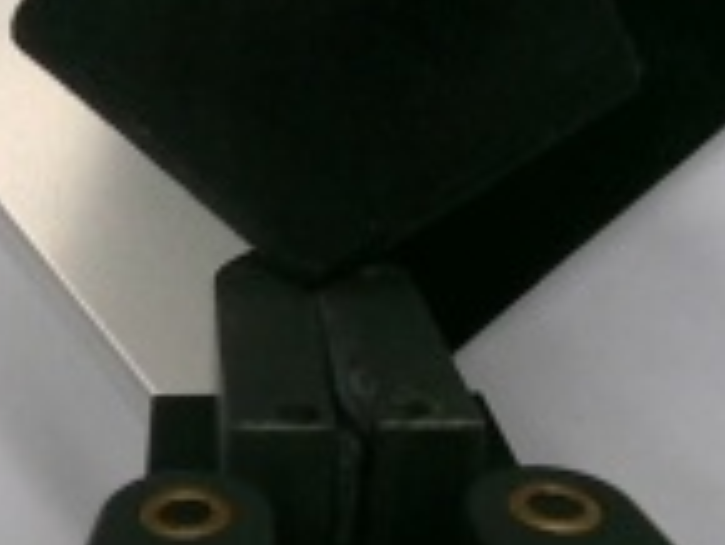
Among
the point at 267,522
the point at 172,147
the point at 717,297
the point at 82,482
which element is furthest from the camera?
the point at 717,297

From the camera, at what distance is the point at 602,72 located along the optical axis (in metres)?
0.098

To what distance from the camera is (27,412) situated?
0.149 m

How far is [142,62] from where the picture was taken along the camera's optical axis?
0.299 ft

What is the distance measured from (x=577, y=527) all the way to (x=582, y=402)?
0.090m

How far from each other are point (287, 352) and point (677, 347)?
0.304ft

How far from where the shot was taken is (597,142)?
0.556ft

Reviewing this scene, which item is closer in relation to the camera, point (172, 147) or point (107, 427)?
point (172, 147)

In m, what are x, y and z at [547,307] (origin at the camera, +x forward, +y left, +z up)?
(0.164, -0.026, -0.005)

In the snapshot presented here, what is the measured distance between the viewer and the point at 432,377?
84 mm

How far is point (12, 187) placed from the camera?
6.16 inches

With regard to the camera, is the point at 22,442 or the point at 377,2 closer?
the point at 377,2

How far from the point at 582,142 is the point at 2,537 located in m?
0.102

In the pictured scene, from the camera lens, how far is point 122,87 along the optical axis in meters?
0.091

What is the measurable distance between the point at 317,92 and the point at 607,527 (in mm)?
43

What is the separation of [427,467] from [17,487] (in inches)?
3.43

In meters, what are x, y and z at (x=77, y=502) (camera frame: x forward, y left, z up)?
(0.146, 0.039, -0.032)

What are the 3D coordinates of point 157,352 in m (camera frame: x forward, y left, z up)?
(0.154, 0.030, -0.011)

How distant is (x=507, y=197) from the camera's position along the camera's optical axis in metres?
0.165

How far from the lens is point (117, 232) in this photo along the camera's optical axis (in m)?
0.158

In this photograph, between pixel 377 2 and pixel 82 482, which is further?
pixel 82 482

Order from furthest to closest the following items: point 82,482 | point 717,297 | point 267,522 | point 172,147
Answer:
point 717,297 > point 82,482 > point 172,147 > point 267,522
